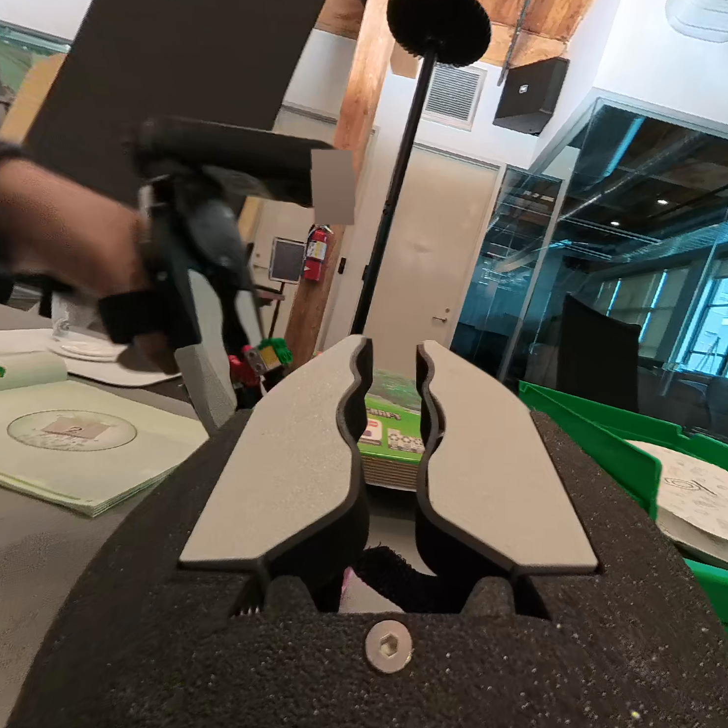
Kindly provide the distance between the spot at (x=486, y=176) and the spot at (x=419, y=524). Give it in cm.

418

Give an estimate of the distance between the spot at (x=647, y=210) and the spot at (x=394, y=80). Give it in cm.

308

Given the spot at (x=607, y=227) and the spot at (x=394, y=80), return the one farther from the camera.

spot at (x=607, y=227)

how far is the spot at (x=607, y=227) from the spot at (x=610, y=512) in real life
Give it in cm.

543

closest to cam between the spot at (x=647, y=210) and the spot at (x=486, y=176)?

spot at (x=486, y=176)

The spot at (x=610, y=512) is how far from the camera? Give it in cm.

7

